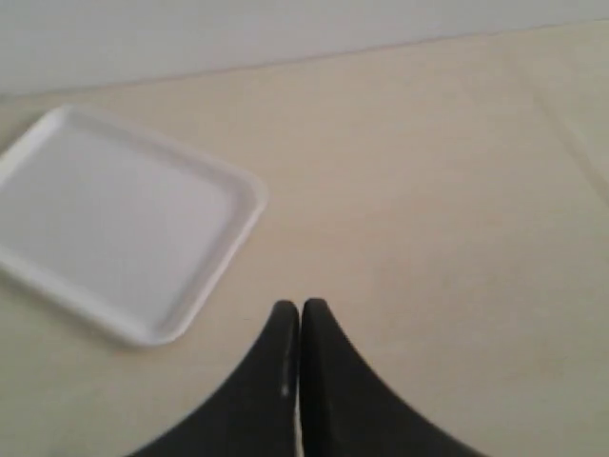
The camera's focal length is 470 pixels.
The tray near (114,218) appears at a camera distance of 17.8 inches.
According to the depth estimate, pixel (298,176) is 19.0 inches from the camera.
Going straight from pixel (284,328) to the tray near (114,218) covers 15.6 inches.
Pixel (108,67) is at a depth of 20.9 inches.
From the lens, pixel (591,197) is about 18.5 inches away.
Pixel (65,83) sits 21.2 inches from the camera.
